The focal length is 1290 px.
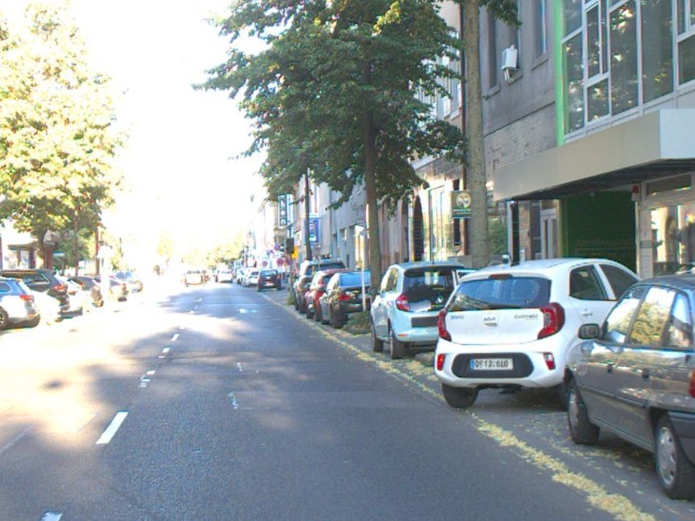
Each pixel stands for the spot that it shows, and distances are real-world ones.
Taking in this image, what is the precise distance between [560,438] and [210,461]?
320 centimetres

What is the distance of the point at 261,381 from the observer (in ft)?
59.0

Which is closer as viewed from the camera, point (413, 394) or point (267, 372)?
point (413, 394)

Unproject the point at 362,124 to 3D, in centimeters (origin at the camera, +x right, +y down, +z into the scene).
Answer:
(36, -329, 3285)

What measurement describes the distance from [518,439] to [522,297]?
7.85 feet

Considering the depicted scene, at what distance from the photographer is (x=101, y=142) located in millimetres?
49166

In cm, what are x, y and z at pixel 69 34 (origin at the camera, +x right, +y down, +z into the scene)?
(-1095, -850, 5029)

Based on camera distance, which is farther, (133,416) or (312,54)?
(312,54)

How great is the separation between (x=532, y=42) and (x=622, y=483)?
2090 cm

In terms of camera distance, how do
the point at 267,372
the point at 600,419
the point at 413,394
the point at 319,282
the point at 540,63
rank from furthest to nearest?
the point at 319,282 → the point at 540,63 → the point at 267,372 → the point at 413,394 → the point at 600,419

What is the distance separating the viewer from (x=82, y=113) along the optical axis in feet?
160

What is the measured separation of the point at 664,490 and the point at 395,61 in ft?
69.2

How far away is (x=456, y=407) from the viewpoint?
14.5m

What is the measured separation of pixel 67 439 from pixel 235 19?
66.4ft

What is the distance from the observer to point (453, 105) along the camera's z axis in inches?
1524

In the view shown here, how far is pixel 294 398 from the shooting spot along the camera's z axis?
15.6 meters

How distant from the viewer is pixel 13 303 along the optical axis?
1438 inches

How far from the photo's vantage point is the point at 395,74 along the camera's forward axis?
29479 millimetres

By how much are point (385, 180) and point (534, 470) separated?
22.3 meters

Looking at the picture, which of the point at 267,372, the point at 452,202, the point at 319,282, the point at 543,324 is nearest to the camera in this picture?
the point at 543,324

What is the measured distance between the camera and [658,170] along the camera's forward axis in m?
19.8

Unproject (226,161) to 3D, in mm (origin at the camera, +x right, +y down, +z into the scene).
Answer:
(-2805, -2207, 29956)

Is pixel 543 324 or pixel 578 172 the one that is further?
pixel 578 172
